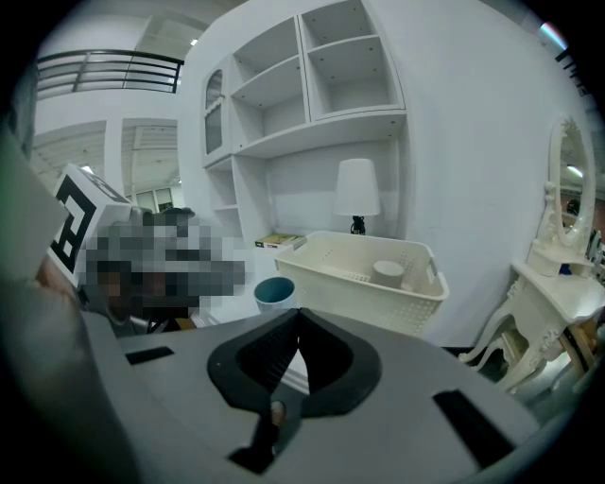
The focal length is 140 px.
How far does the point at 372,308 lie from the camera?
0.745 ft

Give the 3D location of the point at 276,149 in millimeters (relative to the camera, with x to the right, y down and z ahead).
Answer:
(-127, -442, 623)

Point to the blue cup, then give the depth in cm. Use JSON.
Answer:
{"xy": [275, 293], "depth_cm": 29.3}

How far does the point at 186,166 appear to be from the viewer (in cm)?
128.3

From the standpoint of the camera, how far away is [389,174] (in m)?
0.531

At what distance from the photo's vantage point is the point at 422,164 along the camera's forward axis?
0.942ft

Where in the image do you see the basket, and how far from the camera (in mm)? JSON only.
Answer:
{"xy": [364, 283], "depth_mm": 220}

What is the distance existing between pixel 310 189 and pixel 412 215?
51.2 centimetres

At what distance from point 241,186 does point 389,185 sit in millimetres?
701

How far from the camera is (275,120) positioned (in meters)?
0.670

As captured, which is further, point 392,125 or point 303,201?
point 303,201

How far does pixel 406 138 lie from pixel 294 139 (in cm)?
40.2

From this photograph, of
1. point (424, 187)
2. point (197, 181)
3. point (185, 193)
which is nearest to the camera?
point (424, 187)

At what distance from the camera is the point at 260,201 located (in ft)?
2.602

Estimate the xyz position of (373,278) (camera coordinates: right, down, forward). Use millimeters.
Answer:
(183, 98, 338)

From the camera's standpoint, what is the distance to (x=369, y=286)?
0.218 meters

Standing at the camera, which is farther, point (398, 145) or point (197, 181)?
point (197, 181)

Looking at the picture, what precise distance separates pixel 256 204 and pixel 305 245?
47.1 cm

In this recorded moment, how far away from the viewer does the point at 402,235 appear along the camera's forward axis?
42.7cm
